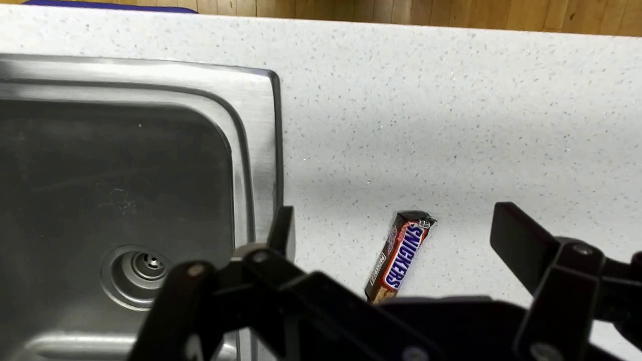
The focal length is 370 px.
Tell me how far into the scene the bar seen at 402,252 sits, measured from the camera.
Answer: Around 36.1 centimetres.
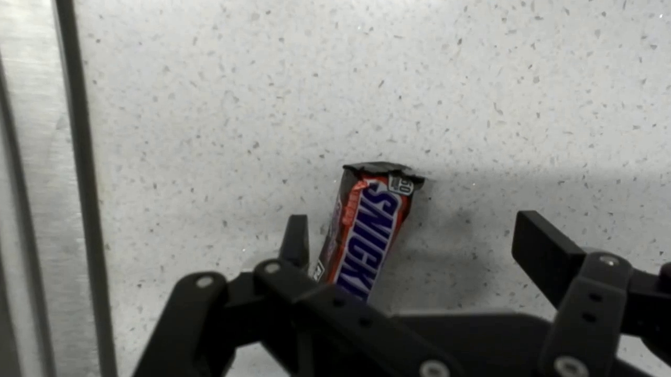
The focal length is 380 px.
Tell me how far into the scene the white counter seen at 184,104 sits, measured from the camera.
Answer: Around 17.2 centimetres.
